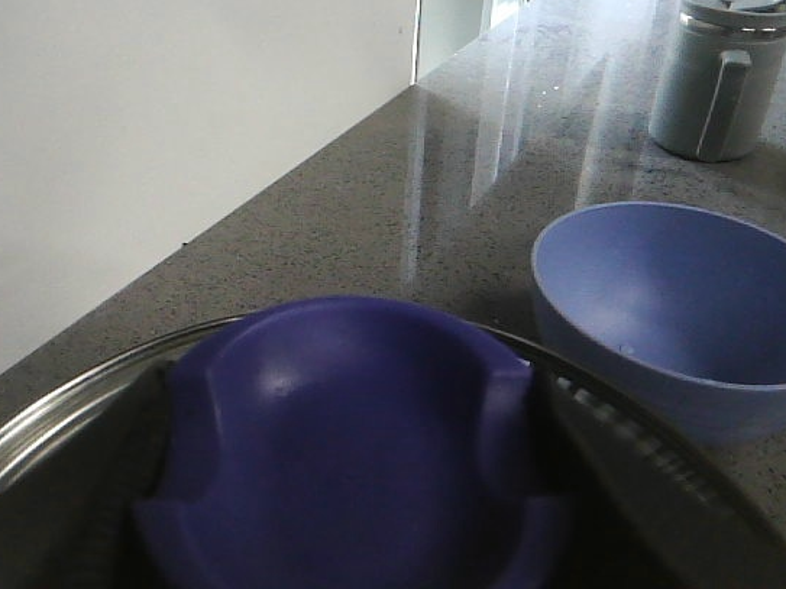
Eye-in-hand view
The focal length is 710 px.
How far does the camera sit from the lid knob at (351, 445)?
10.6cm
